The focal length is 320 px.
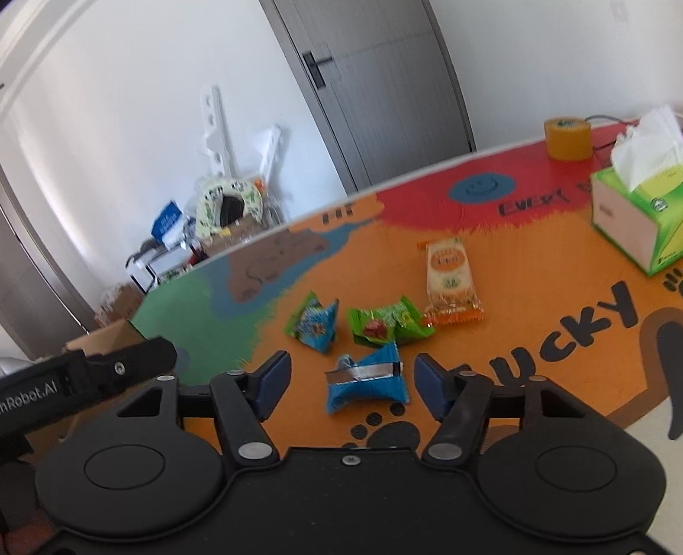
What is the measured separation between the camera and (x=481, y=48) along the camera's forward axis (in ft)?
3.535

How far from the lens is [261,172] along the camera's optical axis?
1.730m

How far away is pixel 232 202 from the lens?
5.436ft

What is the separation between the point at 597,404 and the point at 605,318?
0.239 feet

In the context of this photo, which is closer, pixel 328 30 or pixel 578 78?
pixel 578 78

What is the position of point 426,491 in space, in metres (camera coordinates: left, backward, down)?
(-0.014, -0.045, 0.037)

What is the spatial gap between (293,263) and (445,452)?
0.385 m

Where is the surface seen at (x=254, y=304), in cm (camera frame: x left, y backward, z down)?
(10.6, -38.5, 3.3)

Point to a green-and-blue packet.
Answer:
(315,322)

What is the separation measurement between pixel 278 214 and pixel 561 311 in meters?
1.814

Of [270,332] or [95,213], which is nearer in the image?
[270,332]

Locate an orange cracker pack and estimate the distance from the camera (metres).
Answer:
(450, 277), 0.251 metres

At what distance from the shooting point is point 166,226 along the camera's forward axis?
1.863 meters

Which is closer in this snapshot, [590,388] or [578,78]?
[590,388]

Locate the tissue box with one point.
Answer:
(641, 216)

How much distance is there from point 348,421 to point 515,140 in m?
1.466

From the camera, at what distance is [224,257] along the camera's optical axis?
0.547m

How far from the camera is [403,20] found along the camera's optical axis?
1349 mm

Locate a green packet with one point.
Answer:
(388, 327)

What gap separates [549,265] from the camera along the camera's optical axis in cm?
24.5

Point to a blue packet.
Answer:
[368,379]

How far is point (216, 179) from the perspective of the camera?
4.927ft
